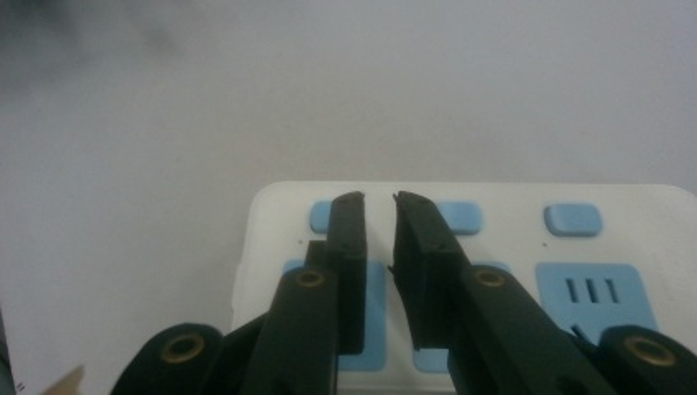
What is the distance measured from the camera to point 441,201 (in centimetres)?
13.0

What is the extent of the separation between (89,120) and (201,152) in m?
0.067

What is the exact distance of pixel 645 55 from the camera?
200mm

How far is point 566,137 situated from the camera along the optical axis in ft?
0.584

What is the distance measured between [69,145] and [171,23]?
96 mm

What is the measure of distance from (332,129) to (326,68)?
0.042 metres

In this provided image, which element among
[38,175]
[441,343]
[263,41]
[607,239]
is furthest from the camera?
[263,41]

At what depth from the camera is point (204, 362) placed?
5.3cm

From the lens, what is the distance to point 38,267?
6.07 inches

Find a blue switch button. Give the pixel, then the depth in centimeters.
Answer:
(459, 216), 12.6 centimeters

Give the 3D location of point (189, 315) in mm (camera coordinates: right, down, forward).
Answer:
(-64, 48, 144)

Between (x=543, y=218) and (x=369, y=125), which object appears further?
(x=369, y=125)

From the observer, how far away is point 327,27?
0.216 metres

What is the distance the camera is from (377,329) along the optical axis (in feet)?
0.367

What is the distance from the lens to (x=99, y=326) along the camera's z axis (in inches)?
5.62

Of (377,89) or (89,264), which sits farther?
(377,89)

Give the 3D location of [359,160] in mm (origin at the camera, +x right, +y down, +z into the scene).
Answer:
(6, -18, 175)

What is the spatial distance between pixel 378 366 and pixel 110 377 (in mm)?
104
